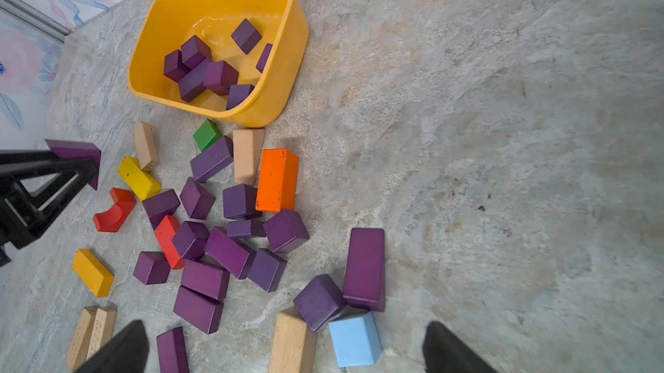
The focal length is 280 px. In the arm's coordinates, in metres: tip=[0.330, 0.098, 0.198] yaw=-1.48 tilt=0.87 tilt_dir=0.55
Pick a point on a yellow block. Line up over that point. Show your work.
Yellow block: at (137, 178)
Where the gripper would land: (390, 294)
Offset right in the picture ~ -0.360 m
Offset up in the picture ~ 0.141 m
Picture right, in the arm's axes = (cos(yaw), sin(yaw)) = (cos(-1.48), sin(-1.48)) = (0.091, -0.996)
Picture up, in the arm's axes = (-sin(yaw), cos(yaw)) = (0.996, 0.091)
Move = offset right * picture right + offset up * picture up = -0.360 * (0.091, -0.996) + 0.141 * (0.996, 0.091) = (0.108, 0.371) m
Goal = tip + move = (0.330, 0.098) + (0.108, 0.371) = (0.438, 0.469) m
Length of the move = sqrt(0.108**2 + 0.371**2) = 0.386 m
Lined up to begin with (within 0.02 m)? 0.386 >= 0.02, so no
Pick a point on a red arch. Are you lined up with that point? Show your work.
Red arch: at (116, 209)
Where the gripper would land: (390, 294)
Offset right in the picture ~ -0.403 m
Offset up in the picture ~ 0.098 m
Picture right, in the arm's axes = (cos(yaw), sin(yaw)) = (cos(-1.48), sin(-1.48)) = (0.091, -0.996)
Picture up, in the arm's axes = (-sin(yaw), cos(yaw)) = (0.996, 0.091)
Move = offset right * picture right + offset up * picture up = -0.403 * (0.091, -0.996) + 0.098 * (0.996, 0.091) = (0.061, 0.410) m
Goal = tip + move = (0.330, 0.098) + (0.061, 0.410) = (0.391, 0.508) m
Length of the move = sqrt(0.061**2 + 0.410**2) = 0.415 m
Lined up (within 0.02 m)? 0.415 >= 0.02, so no
